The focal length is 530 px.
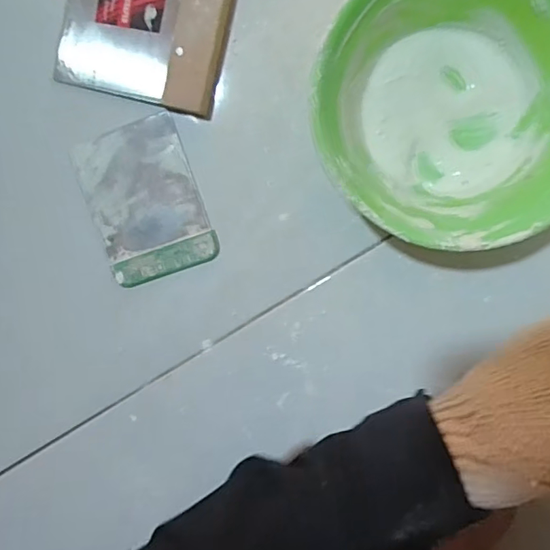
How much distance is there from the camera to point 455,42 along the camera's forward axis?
34.4 centimetres

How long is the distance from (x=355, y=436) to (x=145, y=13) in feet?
1.00

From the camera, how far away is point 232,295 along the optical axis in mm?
389

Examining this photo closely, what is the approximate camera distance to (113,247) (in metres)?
0.39

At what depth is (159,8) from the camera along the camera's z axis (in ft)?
1.17

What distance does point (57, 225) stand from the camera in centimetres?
55.7

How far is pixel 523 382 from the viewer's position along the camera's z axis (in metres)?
0.22

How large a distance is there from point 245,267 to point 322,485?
16.4 centimetres

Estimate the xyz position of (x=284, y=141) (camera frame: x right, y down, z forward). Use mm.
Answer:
(7, -96, 377)

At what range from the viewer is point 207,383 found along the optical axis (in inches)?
15.68

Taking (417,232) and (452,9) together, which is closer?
(417,232)

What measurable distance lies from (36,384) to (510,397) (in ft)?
1.56

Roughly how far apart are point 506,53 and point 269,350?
0.827ft

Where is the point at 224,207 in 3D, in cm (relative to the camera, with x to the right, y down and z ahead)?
(-3.7, -4.9, 37.9)

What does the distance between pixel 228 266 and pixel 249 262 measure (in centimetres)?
1.6

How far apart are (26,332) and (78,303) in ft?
0.24

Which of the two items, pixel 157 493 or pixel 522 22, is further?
pixel 157 493

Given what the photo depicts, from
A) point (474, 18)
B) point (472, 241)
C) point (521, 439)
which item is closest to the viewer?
point (521, 439)

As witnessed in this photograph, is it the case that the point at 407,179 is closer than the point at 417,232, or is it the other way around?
the point at 417,232

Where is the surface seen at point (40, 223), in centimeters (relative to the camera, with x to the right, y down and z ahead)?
(-24.2, -5.3, 53.6)

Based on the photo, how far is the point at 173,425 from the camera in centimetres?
40.6

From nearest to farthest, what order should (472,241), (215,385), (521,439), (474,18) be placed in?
(521,439) → (472,241) → (474,18) → (215,385)

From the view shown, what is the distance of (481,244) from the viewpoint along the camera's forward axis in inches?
11.96
